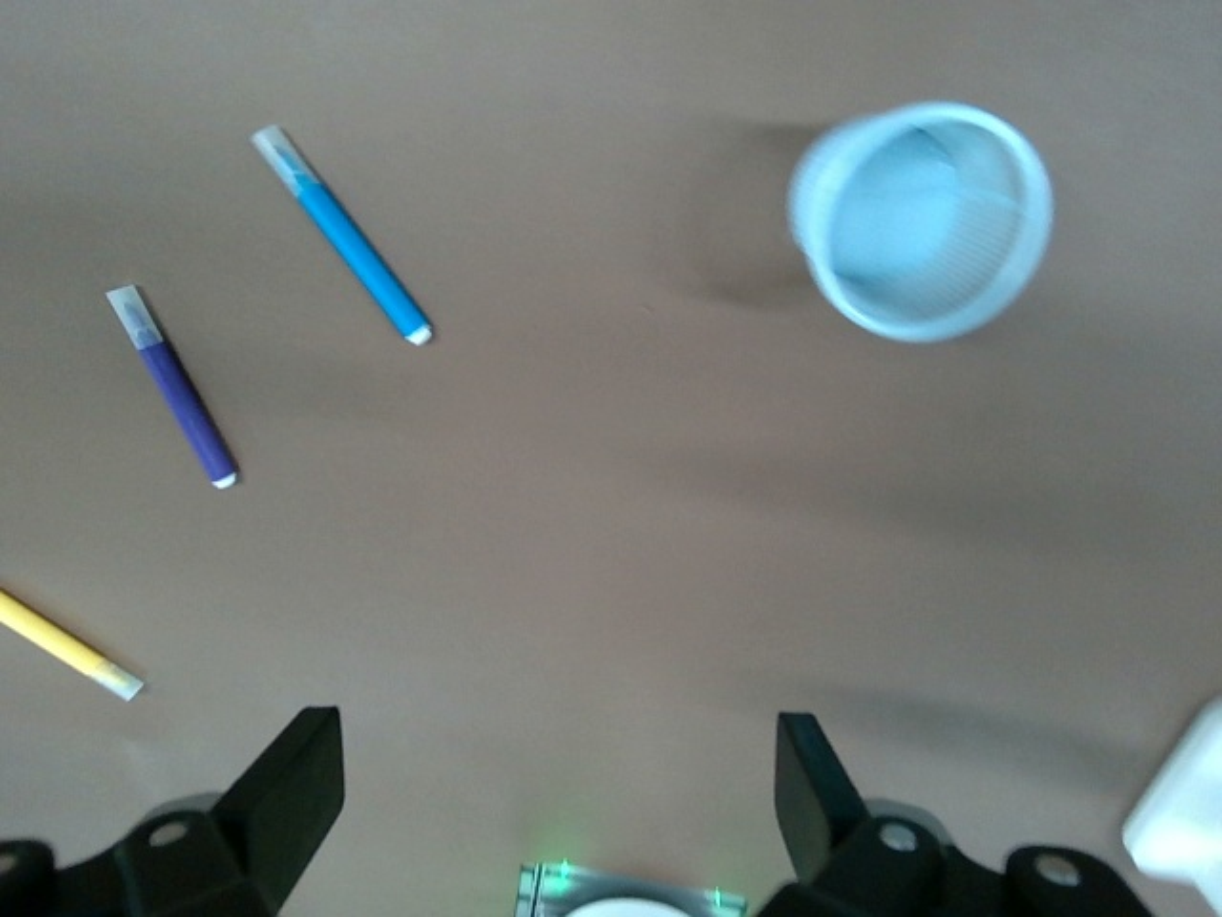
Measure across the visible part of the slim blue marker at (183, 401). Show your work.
Physical size ≈ 13.1 cm
Edge pixels: (120, 289), (230, 484)
Apparent size = √((230 − 120)² + (484 − 289)²) = 224 px
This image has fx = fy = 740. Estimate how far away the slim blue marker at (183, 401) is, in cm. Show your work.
Depth = focal length × physical size ÷ apparent size = 740 × 13.1 ÷ 224 = 43.3 cm
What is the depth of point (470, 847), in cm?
62.5
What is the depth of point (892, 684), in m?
0.514
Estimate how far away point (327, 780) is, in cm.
14.4
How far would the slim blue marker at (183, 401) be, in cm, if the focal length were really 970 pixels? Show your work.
Depth = focal length × physical size ÷ apparent size = 970 × 13.1 ÷ 224 = 56.7 cm
